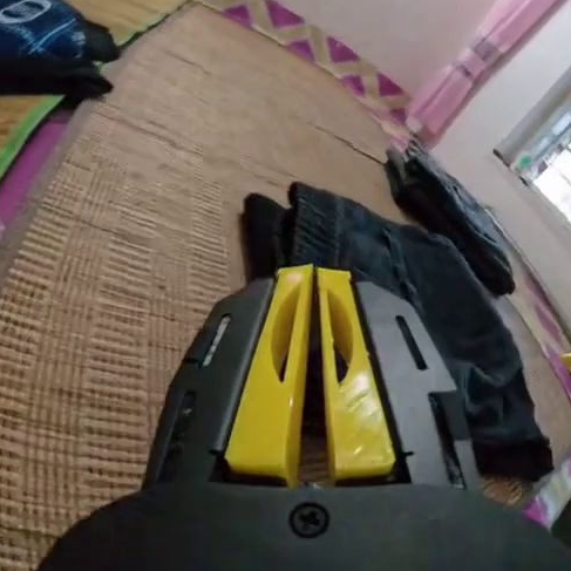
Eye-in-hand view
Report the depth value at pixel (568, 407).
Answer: 533 mm.
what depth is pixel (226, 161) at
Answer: 391 mm.
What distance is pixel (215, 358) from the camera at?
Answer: 87 mm.
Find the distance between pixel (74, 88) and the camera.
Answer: 278 mm.
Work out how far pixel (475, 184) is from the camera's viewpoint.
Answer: 1508 mm.
